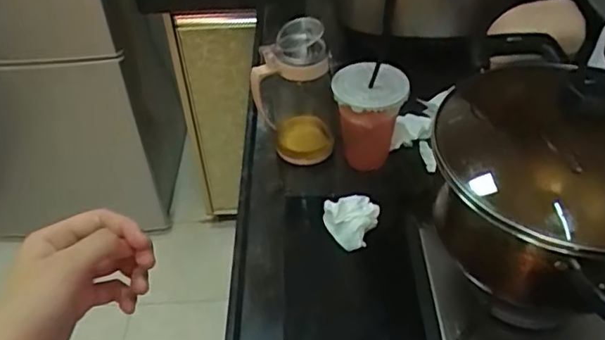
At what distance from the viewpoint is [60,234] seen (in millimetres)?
343

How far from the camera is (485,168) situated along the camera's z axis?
0.57 meters

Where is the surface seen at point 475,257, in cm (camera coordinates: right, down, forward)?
(16.1, 8.2, 52.3)

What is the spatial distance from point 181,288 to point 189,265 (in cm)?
8.1

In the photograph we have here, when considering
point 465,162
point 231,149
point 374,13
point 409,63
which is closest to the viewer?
point 465,162

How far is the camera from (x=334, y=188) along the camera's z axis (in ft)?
2.47

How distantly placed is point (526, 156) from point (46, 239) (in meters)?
0.44

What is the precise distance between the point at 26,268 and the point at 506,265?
374 millimetres

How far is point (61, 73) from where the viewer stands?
46.85 inches

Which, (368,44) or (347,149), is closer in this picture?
(347,149)

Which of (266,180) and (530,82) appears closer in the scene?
(530,82)

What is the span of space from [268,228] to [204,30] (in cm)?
57.0

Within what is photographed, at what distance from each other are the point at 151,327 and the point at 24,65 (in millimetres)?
681

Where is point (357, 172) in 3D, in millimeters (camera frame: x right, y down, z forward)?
(74, 4, 749)

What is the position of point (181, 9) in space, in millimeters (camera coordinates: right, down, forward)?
(-227, -300, 1050)

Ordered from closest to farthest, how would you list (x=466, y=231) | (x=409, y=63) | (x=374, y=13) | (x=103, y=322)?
(x=466, y=231), (x=409, y=63), (x=374, y=13), (x=103, y=322)

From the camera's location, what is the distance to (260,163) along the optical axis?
0.78 m

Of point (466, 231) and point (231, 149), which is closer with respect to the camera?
point (466, 231)

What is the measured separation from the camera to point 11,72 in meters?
1.17

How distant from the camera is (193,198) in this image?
1.58m

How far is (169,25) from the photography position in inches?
44.71

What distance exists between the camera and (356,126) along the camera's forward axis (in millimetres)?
700

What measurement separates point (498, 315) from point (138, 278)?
353 mm
